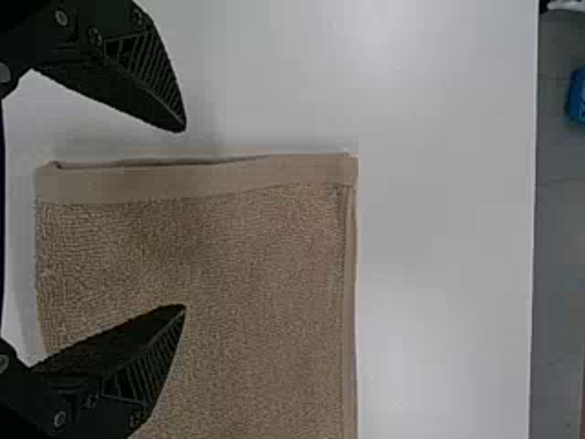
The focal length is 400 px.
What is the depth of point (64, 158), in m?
0.183
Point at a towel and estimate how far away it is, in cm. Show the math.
Pixel: (218, 236)
Edge pixels: (39, 296), (353, 296)
Size in the image = 353 - 39 = 314 px
Actual size ~ 16.6 cm
Depth = focal length * actual size / size in the image = 400 * 16.6 / 314 = 21.1 cm
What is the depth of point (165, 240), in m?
0.199
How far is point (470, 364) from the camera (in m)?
0.324
